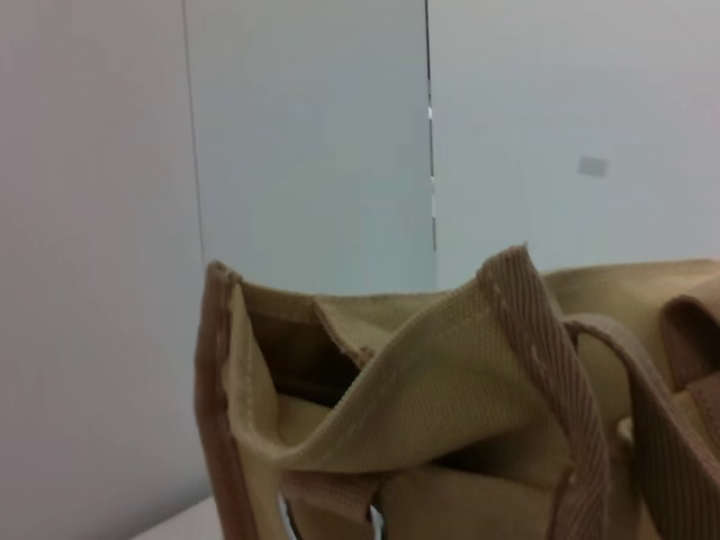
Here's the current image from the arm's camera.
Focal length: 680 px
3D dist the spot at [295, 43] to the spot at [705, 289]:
541 millimetres
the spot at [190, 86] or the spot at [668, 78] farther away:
The spot at [668, 78]
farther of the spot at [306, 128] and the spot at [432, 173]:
The spot at [432, 173]
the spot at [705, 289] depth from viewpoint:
254 millimetres
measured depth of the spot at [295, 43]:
701 millimetres
